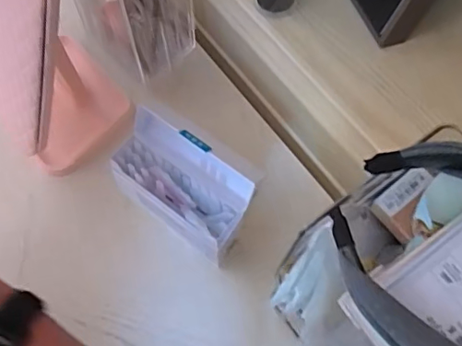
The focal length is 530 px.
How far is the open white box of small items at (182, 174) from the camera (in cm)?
55.8
